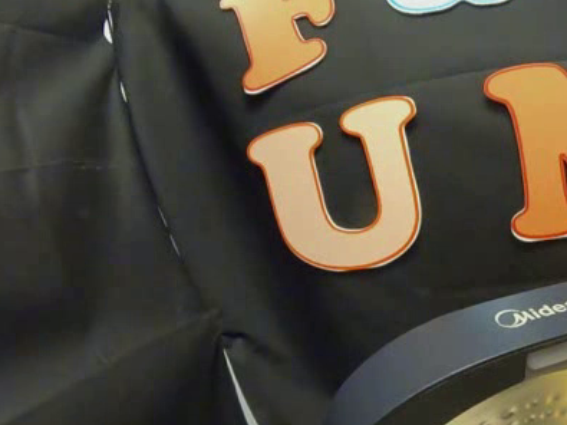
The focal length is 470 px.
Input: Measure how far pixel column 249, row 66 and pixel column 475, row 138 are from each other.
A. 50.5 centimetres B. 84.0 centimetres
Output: A. 50.5 centimetres
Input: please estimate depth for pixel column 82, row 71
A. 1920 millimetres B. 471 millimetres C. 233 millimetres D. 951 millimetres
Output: D. 951 millimetres
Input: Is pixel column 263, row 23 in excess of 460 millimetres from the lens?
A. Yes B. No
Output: A. Yes
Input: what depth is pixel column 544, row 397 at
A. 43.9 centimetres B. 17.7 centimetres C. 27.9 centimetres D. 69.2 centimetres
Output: B. 17.7 centimetres
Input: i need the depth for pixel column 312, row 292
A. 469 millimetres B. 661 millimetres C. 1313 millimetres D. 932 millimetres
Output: D. 932 millimetres
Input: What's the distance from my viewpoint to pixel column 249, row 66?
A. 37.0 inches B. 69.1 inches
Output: A. 37.0 inches
